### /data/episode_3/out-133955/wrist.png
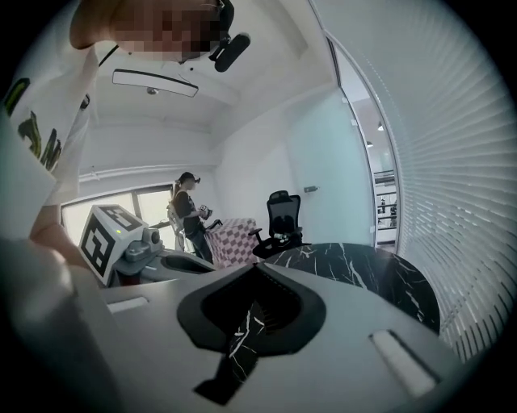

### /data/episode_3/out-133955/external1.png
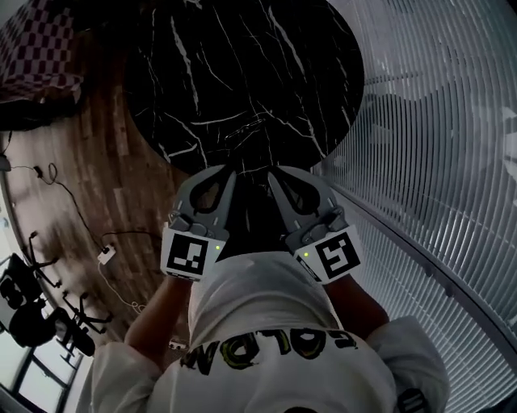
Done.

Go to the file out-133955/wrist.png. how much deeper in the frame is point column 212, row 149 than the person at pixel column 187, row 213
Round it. 1.3 meters
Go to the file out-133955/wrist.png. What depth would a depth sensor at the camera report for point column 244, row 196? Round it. 2.5 meters
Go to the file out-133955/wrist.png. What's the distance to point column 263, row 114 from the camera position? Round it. 1.9 meters
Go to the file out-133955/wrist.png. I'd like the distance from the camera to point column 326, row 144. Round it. 1.5 meters
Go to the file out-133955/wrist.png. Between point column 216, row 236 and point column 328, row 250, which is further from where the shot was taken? Point column 216, row 236
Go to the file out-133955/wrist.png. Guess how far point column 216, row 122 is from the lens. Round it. 2.5 meters
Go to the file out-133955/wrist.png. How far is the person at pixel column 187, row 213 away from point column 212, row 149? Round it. 2.0 meters
